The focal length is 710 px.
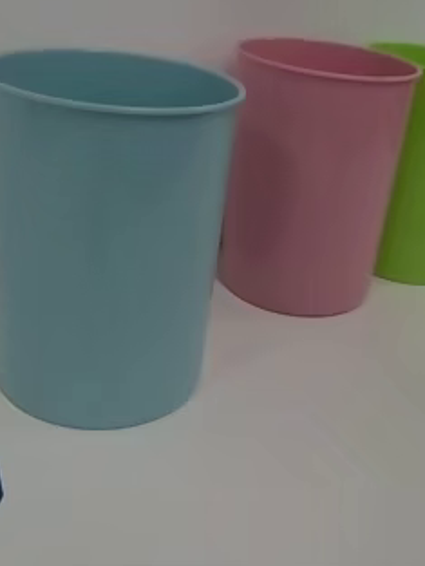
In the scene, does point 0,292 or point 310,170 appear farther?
point 310,170

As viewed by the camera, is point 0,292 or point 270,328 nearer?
point 0,292

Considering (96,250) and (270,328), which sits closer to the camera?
(96,250)

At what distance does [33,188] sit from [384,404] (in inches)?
11.88

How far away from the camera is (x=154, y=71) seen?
0.520m

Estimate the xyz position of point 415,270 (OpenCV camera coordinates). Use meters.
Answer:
(0.209, -0.013, 0.718)

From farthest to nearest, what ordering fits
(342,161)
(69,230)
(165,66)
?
(342,161)
(165,66)
(69,230)

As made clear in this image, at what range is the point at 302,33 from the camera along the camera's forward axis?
0.686 metres

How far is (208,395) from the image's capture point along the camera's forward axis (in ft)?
1.729

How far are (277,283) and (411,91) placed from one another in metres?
0.201

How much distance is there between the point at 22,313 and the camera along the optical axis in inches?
17.96

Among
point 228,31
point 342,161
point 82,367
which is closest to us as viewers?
point 82,367

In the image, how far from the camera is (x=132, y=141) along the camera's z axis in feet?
1.272

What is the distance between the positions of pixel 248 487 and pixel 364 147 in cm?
29.1

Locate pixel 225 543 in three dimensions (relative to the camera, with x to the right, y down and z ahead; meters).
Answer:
(0.008, 0.147, 0.408)

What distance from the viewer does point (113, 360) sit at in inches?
18.03

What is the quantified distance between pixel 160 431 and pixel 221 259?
0.754 feet

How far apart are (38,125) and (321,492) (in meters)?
0.278

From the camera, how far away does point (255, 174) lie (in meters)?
0.603

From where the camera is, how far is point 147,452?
1.539 ft

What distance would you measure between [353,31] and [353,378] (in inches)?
14.66

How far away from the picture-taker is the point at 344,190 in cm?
59.1

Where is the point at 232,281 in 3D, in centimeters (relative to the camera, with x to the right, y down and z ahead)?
(1.9, -0.2, 66.3)
